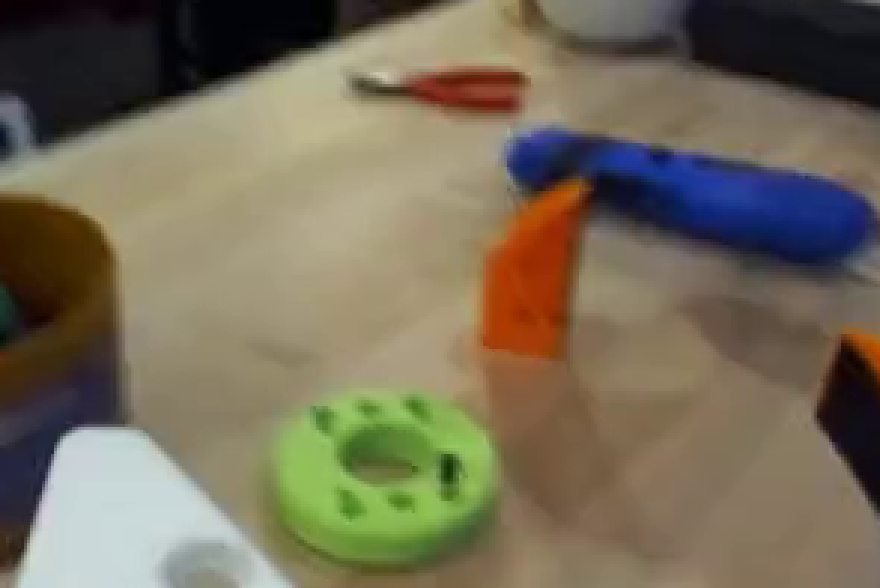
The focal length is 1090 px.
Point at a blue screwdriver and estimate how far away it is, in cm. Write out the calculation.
Location: (789, 213)
Opposite edges: (507, 149), (876, 235)
Size in the image = √((876 - 507)² + (235 - 149)²) = 379 px
Real size ≈ 20.6 cm
Depth = focal length × real size / size in the image = 1090 × 20.6 / 379 = 59.2 cm
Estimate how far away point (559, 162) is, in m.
0.640
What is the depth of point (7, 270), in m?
0.463
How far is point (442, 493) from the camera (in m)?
0.407
